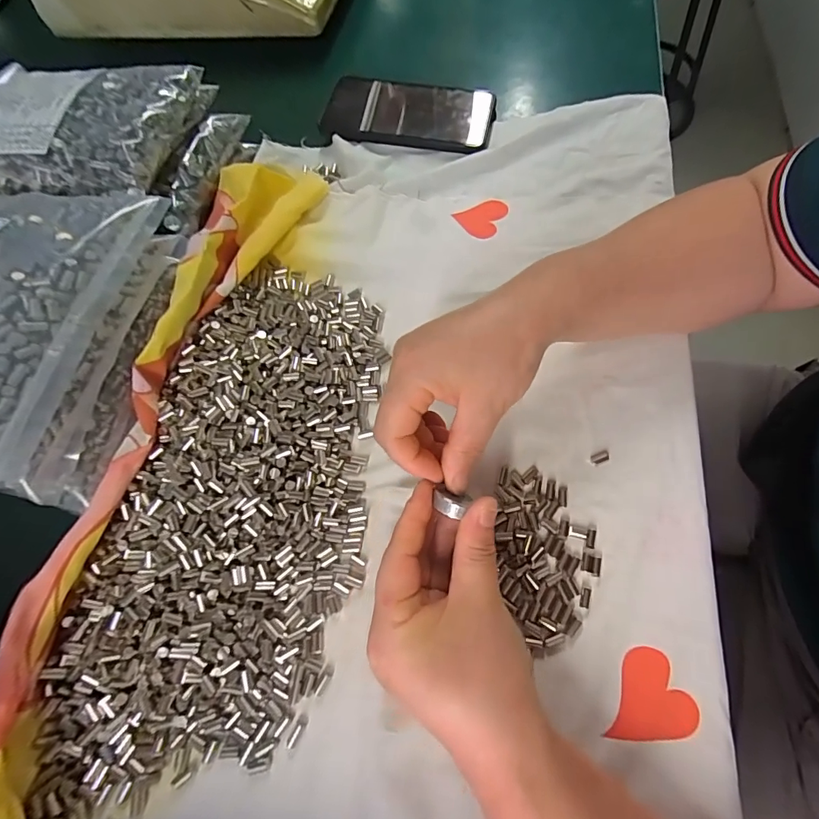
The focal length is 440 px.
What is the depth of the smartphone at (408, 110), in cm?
43.2
